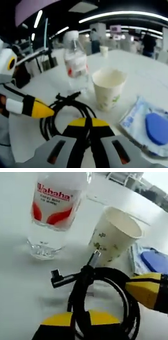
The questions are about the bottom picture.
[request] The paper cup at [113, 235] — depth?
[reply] About 16.9 cm
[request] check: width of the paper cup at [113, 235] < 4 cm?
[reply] No
